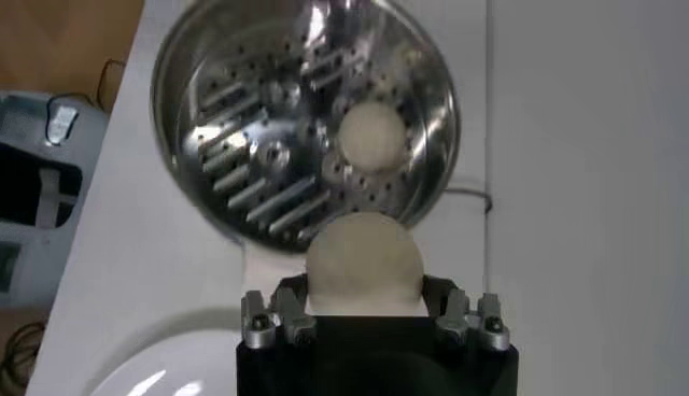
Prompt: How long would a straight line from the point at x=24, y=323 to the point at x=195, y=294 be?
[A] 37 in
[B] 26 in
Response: A

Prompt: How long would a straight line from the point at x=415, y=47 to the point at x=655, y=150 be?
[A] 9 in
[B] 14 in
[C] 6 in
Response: B

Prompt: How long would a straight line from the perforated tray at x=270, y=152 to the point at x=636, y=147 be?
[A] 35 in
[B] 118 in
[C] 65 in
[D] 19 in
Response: D

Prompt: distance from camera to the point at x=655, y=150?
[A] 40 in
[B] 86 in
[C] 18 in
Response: C

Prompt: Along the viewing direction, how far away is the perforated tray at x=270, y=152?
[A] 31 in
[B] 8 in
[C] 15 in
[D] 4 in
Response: C

